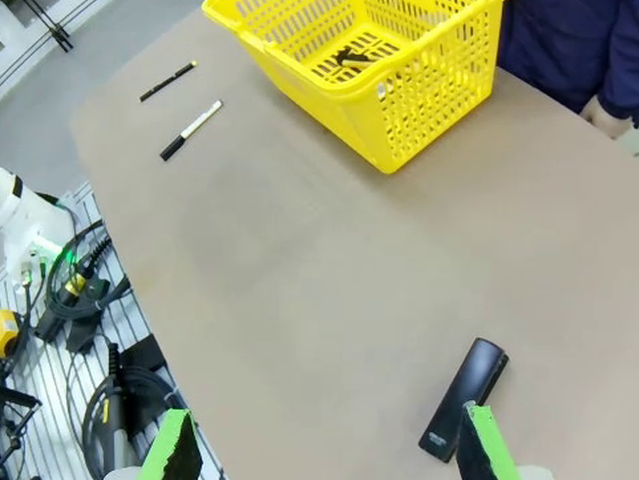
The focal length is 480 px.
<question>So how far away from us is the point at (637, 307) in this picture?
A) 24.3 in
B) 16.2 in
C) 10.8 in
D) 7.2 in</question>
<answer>B</answer>
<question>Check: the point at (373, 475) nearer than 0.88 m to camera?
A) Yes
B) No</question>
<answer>A</answer>
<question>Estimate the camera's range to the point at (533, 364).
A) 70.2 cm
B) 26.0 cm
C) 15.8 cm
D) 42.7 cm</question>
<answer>D</answer>
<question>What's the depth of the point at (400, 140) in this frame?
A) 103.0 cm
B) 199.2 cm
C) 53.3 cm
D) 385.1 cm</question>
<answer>C</answer>
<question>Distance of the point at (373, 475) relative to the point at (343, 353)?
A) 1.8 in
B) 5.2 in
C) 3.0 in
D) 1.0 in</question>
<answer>B</answer>
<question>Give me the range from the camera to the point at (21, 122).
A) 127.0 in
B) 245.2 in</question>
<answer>A</answer>
